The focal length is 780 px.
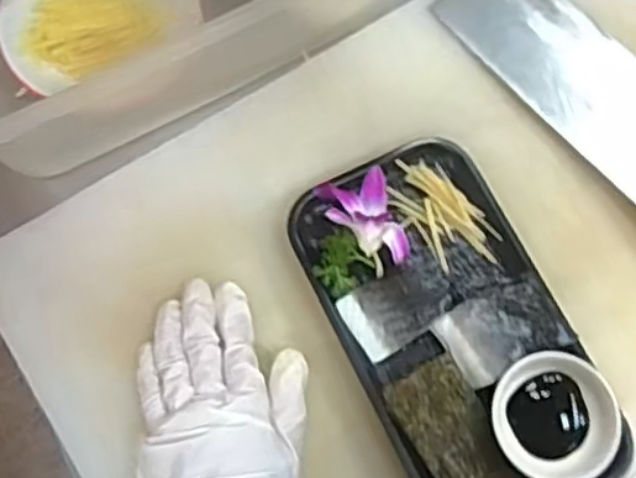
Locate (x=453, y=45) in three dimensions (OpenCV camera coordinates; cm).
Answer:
(9.7, -13.8, 55.6)

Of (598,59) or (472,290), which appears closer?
(472,290)

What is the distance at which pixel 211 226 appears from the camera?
510 millimetres

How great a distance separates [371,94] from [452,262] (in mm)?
136

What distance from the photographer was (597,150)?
53.1cm

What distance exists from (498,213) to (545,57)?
0.132 meters

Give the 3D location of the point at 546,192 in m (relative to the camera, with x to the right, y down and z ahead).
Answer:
(0.154, -0.032, 0.531)

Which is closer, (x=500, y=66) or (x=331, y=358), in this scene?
(x=331, y=358)

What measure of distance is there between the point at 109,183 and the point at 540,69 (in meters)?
0.307

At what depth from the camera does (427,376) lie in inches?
18.45

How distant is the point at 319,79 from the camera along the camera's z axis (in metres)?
0.548

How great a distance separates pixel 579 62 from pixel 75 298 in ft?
1.240

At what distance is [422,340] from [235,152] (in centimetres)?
17.5

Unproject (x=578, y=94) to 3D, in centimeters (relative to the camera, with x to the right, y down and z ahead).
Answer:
(18.0, -10.0, 54.4)

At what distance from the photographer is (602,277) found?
51.8cm

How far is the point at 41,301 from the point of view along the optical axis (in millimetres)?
486

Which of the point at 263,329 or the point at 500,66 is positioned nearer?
the point at 263,329

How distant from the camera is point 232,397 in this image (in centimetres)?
45.2

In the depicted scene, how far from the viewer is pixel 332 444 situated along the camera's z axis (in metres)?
0.481

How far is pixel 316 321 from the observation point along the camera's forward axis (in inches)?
19.69

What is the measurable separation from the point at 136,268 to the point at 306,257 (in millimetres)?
110
